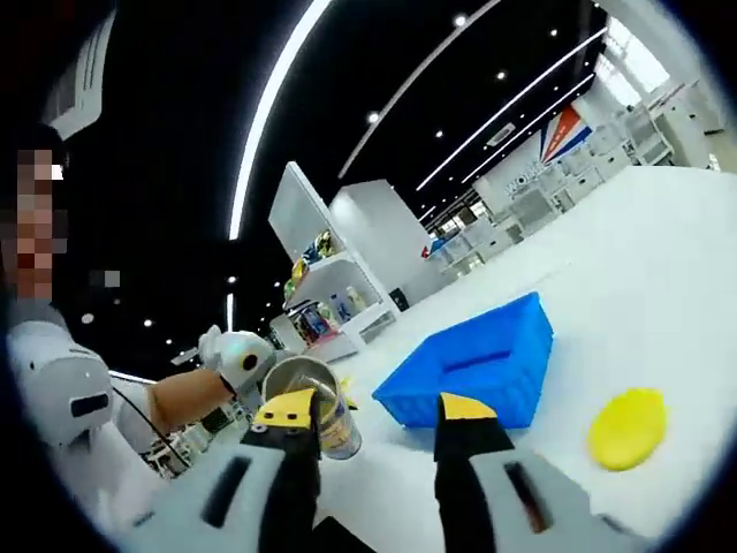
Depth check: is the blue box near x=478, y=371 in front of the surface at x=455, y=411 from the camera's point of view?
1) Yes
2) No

2

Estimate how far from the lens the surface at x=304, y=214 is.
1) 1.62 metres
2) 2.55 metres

1

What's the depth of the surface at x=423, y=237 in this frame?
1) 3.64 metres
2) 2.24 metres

1

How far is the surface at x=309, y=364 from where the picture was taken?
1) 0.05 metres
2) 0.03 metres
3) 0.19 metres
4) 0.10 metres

3

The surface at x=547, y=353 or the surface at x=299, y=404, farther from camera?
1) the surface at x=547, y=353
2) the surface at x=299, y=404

1

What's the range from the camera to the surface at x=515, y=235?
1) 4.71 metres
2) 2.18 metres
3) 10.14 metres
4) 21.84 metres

2

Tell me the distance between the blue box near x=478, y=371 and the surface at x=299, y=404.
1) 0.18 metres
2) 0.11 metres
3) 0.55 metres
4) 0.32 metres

4

